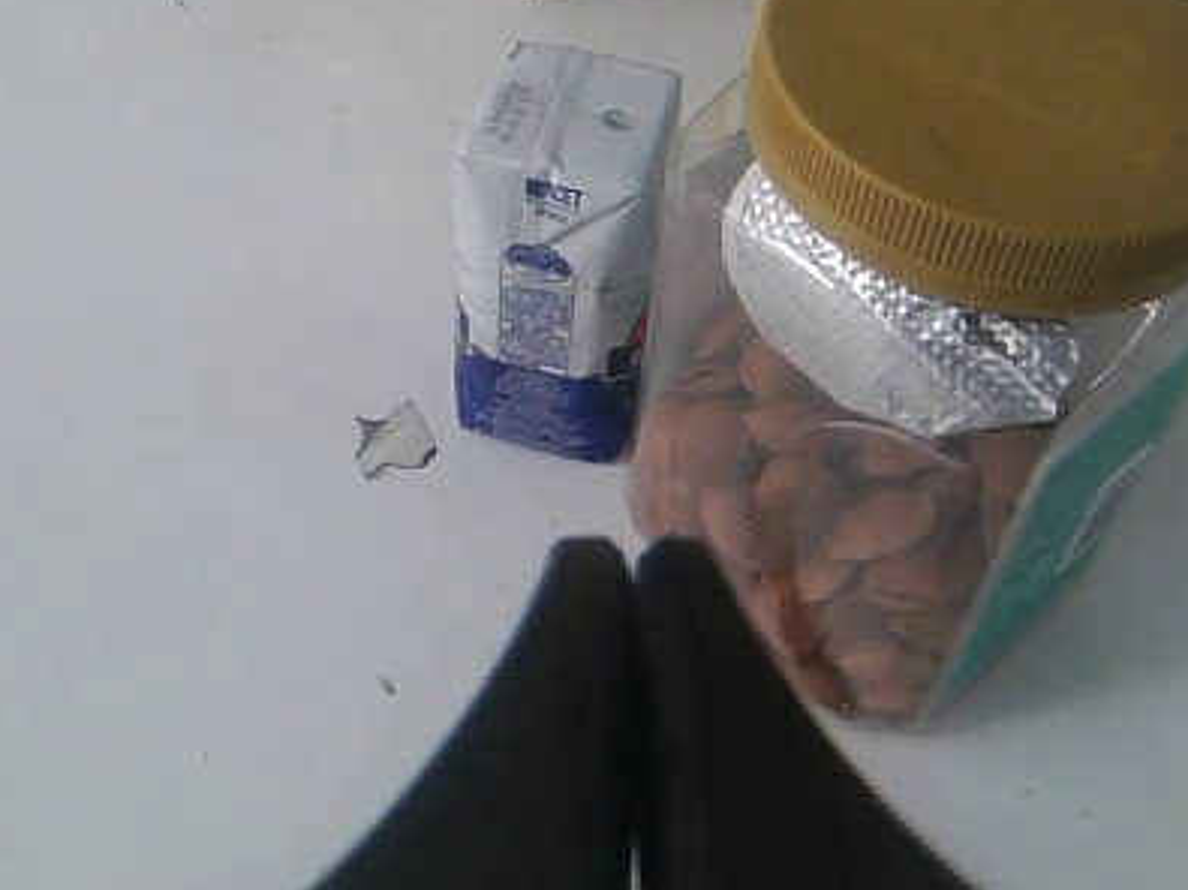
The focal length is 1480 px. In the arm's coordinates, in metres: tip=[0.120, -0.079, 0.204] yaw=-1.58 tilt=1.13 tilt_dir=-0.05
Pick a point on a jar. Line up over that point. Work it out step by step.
Jar: pixel (978, 290)
Going straight down, the gripper lands: below the image
Offset right in the image ≈ 0.066 m
Offset up in the image ≈ 0.106 m
Image right, in the arm's axes = (cos(yaw), sin(yaw)) = (cos(-1.58), sin(-1.58)) = (-0.009, -1.000)
Image up, in the arm's axes = (-sin(yaw), cos(yaw)) = (1.000, -0.009)
Move = offset right × image right + offset up × image up = 0.066 × (-0.009, -1.000) + 0.106 × (1.000, -0.009) = (0.105, -0.067) m
New position = tip + move = (0.120, -0.079) + (0.105, -0.067) = (0.225, -0.146) m
Length of the move = √(0.105² + (-0.067)²) = 0.125 m
Lined up to begin with (within 0.02 m)? 0.125 ≥ 0.02, so no
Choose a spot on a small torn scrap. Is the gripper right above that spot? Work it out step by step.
Small torn scrap: pixel (383, 443)
Going straight down, the gripper lands: below the image
Offset right in the image ≈ -0.041 m
Offset up in the image ≈ 0.171 m
Image right, in the arm's axes = (cos(yaw), sin(yaw)) = (cos(-1.58), sin(-1.58)) = (-0.009, -1.000)
Image up, in the arm's axes = (-sin(yaw), cos(yaw)) = (1.000, -0.009)
Move = offset right × image right + offset up × image up = -0.041 × (-0.009, -1.000) + 0.171 × (1.000, -0.009) = (0.171, 0.039) m
New position = tip + move = (0.120, -0.079) + (0.171, 0.039) = (0.291, -0.040) m
Length of the move = √(0.171² + 0.039²) = 0.175 m
Lined up (within 0.02 m)? 0.175 ≥ 0.02, so no
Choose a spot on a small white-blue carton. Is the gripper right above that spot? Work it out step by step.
Small white-blue carton: pixel (560, 242)
Going straight down, the gripper lands: below the image
Offset right in the image ≈ -0.001 m
Offset up in the image ≈ 0.169 m
Image right, in the arm's axes = (cos(yaw), sin(yaw)) = (cos(-1.58), sin(-1.58)) = (-0.009, -1.000)
Image up, in the arm's axes = (-sin(yaw), cos(yaw)) = (1.000, -0.009)
Move = offset right × image right + offset up × image up = -0.001 × (-0.009, -1.000) + 0.169 × (1.000, -0.009) = (0.169, -0.001) m
New position = tip + move = (0.120, -0.079) + (0.169, -0.001) = (0.289, -0.080) m
Length of the move = √(0.169² + (-0.001)²) = 0.169 m
Lined up (within 0.02 m)? 0.169 ≥ 0.02, so no
